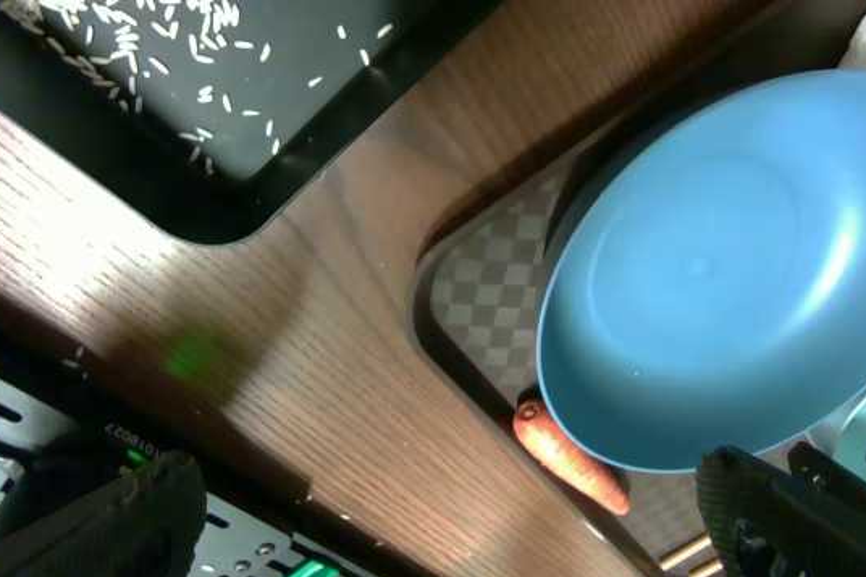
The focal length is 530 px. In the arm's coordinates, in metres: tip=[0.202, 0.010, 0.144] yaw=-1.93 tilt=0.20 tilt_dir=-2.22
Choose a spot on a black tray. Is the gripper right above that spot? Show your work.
Black tray: at (298, 97)
Where the gripper would land: (377, 199)
Error right in the image ≈ -0.027 m
Error up in the image ≈ 0.043 m
Image right, in the arm's axes = (cos(yaw), sin(yaw)) = (cos(-1.93), sin(-1.93)) = (-0.352, -0.936)
Image up, in the arm's axes = (-sin(yaw), cos(yaw)) = (0.936, -0.352)
Move = error right × image right + error up × image up = -0.027 × (-0.352, -0.936) + 0.043 × (0.936, -0.352) = (0.050, 0.010) m
Target = tip + move = (0.202, 0.010) + (0.050, 0.010) = (0.252, 0.020) m
Length of the move = √(0.050² + 0.010²) = 0.051 m
Lined up (within 0.02 m)? 0.051 ≥ 0.02, so no
